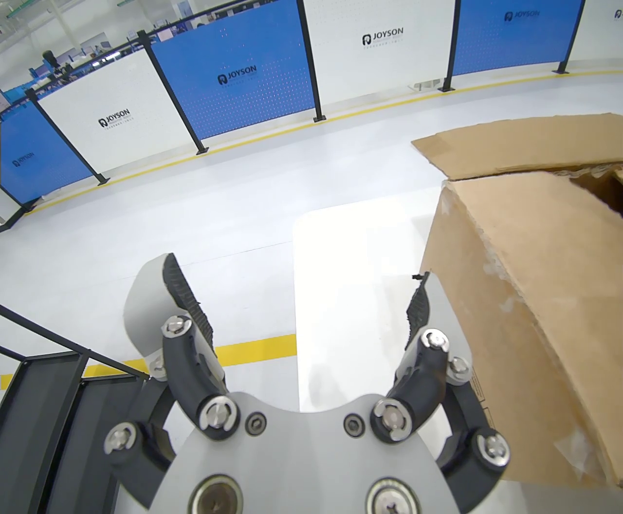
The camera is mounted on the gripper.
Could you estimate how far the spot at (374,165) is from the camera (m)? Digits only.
1.76
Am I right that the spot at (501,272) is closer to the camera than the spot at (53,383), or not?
Yes.
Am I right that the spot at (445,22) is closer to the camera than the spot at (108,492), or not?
No.
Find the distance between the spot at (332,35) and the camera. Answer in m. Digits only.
2.08
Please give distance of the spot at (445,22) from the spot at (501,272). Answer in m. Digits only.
3.29
